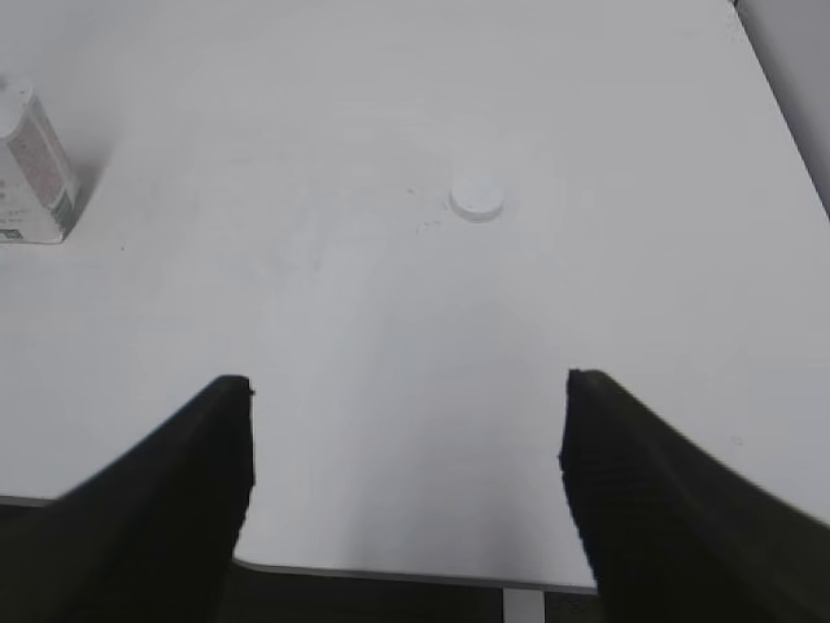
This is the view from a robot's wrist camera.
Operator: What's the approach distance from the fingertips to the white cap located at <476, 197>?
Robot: Close to 361 mm.
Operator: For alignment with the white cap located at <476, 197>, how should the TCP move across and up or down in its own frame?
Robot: It's 55 mm to the right and 63 mm down.
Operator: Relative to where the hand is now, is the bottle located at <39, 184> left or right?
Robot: Going by the photo, left.
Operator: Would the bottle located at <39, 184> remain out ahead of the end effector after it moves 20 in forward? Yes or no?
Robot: No.
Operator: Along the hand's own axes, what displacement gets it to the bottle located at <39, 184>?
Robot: The fingertips will meet the bottle located at <39, 184> after a gripper-frame move of 224 mm to the left, 33 mm down and 292 mm forward.
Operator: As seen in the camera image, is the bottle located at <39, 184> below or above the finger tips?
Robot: The bottle located at <39, 184> appears above the finger tips in the camera image.
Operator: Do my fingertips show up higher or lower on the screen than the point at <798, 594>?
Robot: In the photo, the fingertips appear higher than the point at <798, 594>.
